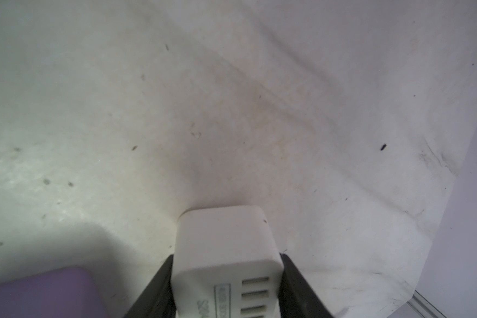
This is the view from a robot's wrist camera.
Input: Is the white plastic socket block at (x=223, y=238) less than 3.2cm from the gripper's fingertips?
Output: Yes.
